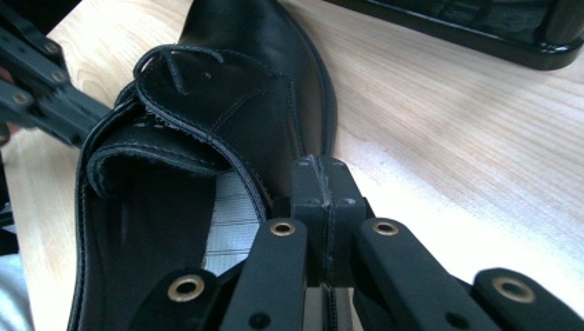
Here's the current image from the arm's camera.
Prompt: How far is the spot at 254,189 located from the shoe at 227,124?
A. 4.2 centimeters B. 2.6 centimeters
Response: B

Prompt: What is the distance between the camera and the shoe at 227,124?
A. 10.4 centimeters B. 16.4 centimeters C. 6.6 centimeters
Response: A

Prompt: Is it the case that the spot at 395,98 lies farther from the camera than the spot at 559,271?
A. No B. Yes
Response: B

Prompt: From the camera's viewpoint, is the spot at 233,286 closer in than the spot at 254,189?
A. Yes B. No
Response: A

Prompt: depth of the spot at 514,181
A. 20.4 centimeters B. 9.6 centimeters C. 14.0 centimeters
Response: C

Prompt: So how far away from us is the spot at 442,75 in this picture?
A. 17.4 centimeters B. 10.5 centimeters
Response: A

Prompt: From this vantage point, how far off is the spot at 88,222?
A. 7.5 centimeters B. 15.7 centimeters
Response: B

